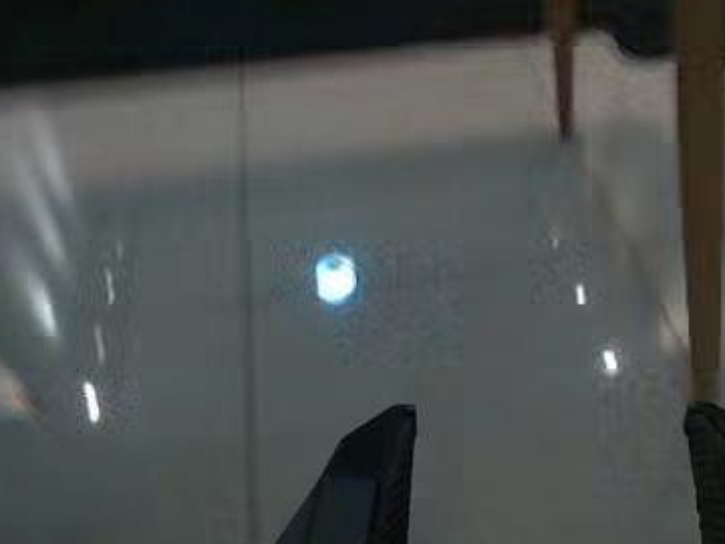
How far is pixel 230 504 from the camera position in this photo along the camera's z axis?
0.91 meters

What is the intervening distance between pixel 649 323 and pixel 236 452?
0.55m

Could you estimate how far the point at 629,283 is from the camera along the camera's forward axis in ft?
3.60

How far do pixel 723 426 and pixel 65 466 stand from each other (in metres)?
0.98

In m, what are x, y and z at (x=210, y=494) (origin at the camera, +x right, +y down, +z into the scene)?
(-0.169, 0.251, 0.925)

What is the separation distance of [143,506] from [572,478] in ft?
1.58

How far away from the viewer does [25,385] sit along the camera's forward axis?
1070 mm

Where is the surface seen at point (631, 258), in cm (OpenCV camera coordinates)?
(38.9, -2.0, 113.7)

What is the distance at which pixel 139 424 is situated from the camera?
100.8 cm

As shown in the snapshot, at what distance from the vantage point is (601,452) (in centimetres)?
89.4

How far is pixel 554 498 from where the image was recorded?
86.2 cm

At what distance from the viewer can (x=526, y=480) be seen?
0.88m

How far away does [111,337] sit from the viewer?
1120mm

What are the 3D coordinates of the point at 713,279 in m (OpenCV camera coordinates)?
(0.358, 0.006, 0.788)

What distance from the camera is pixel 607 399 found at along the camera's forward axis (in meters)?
0.95
